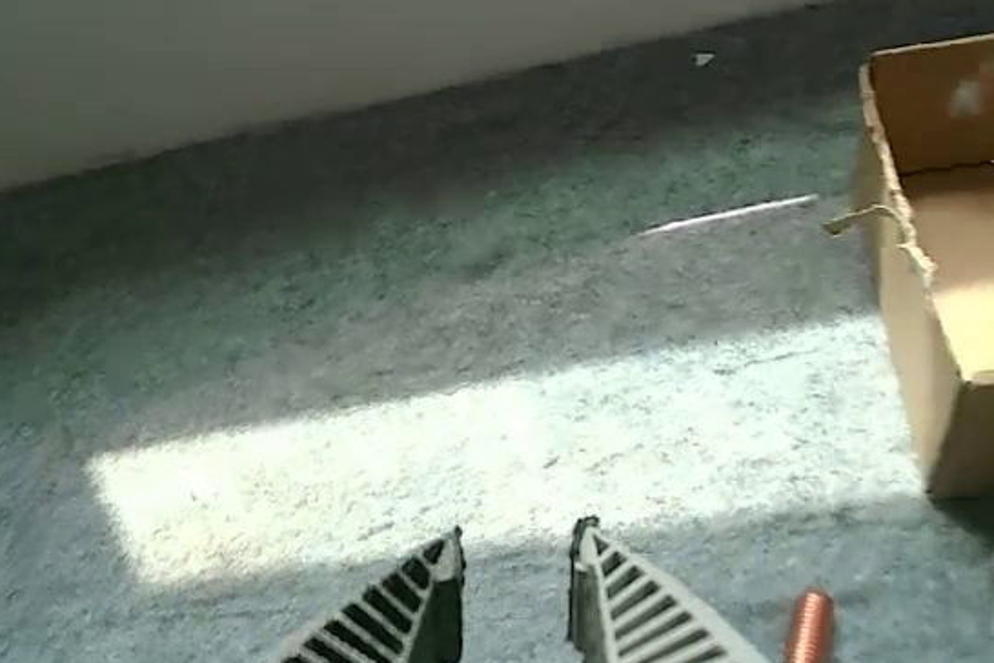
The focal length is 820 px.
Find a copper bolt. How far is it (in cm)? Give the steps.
Position in the image: (811, 631)
Edges: (785, 644), (830, 648)
Size in pixels = √((830 - 785)² + (648 - 644)²) = 45 px
Physical size ≈ 1.1 cm
Depth = focal length · physical size / size in pixels = 820 · 1.1 / 45 = 20.0 cm
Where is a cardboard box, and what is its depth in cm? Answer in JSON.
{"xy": [976, 168], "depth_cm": 31.0}
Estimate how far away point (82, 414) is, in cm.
34.9
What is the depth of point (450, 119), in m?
0.430
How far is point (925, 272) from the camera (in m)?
0.216
